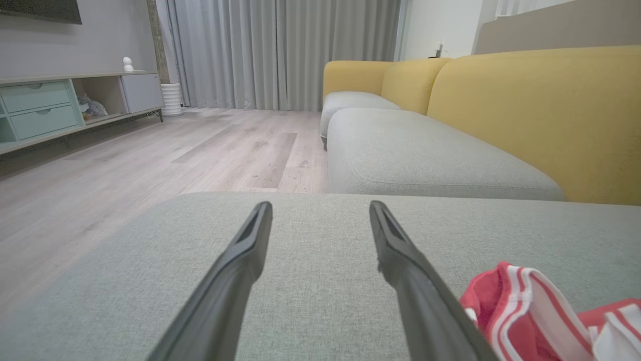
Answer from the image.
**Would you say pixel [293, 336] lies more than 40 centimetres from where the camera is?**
No.

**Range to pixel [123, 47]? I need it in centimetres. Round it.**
229 centimetres.

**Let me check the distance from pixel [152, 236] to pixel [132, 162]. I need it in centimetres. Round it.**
155 centimetres.

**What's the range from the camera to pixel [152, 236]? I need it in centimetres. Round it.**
30 centimetres.

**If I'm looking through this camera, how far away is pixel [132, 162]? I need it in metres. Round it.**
1.50 metres.

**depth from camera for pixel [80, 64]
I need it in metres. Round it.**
1.87 metres.

